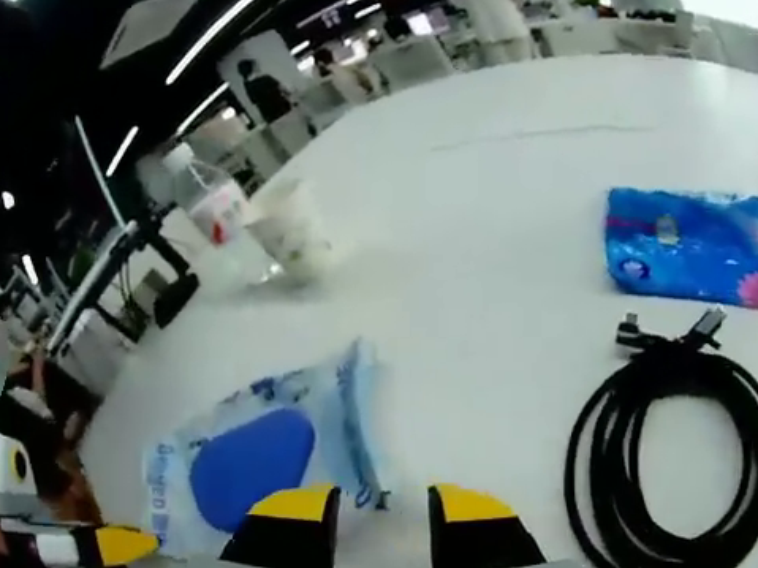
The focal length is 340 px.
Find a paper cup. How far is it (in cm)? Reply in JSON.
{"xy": [287, 228], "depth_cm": 25.7}
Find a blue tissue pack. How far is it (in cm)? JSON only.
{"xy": [293, 429], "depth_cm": 18.8}
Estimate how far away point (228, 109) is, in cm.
372.6
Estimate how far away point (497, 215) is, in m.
0.244
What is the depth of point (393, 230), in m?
0.299
